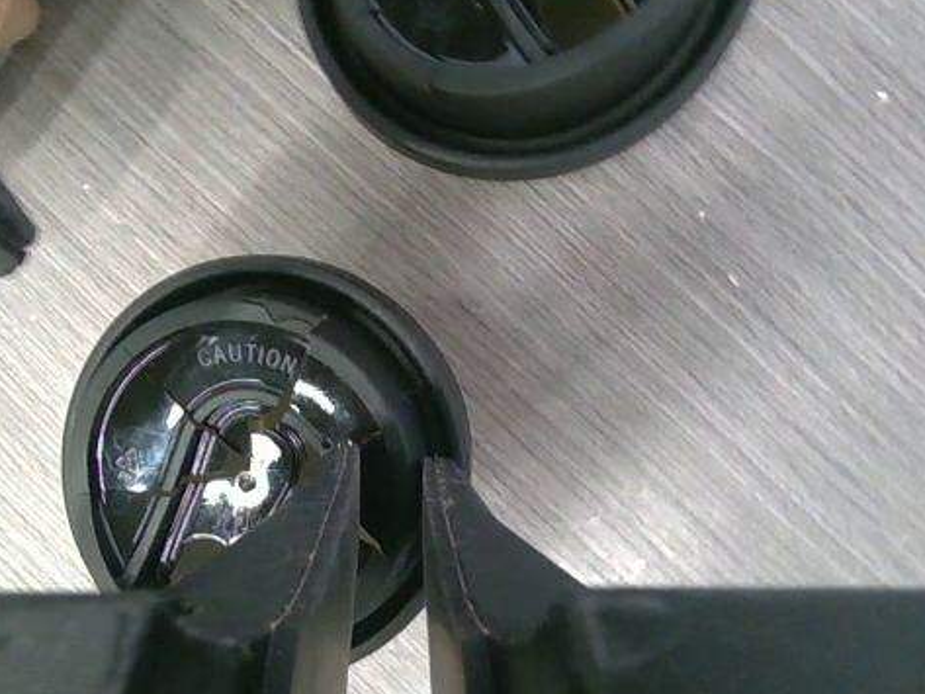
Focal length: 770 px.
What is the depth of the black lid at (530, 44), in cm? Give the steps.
Real span ≈ 7.6 cm
Opposite edges: (313, 44), (724, 44)
Apparent span = 724 − 313 = 411 px
Depth = focal length × real span ÷ apparent span = 770 × 7.6 ÷ 411 = 14.2 cm
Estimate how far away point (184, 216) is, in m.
0.254
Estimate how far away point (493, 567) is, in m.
0.088
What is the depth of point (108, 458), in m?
0.156
